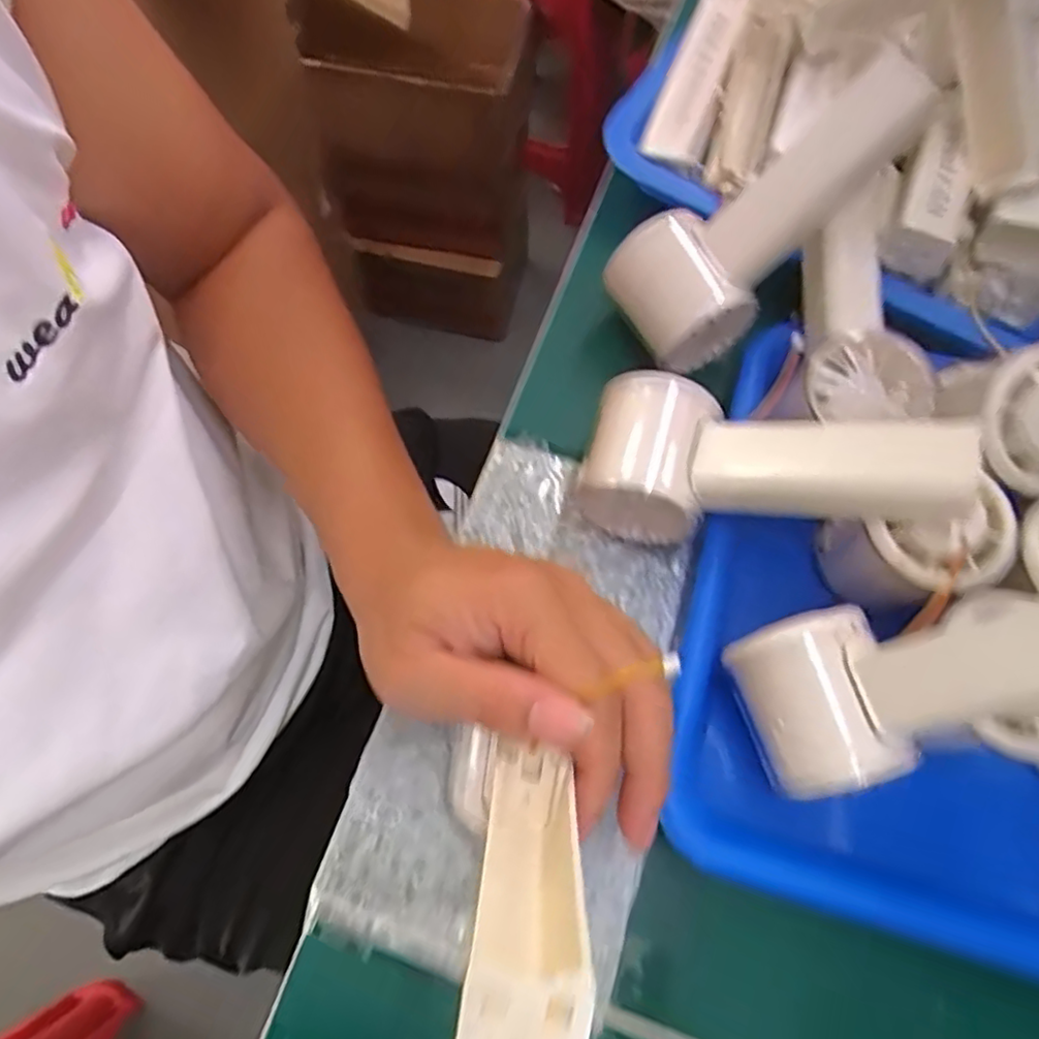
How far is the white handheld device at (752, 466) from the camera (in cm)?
27.8
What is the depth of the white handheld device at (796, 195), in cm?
32.3
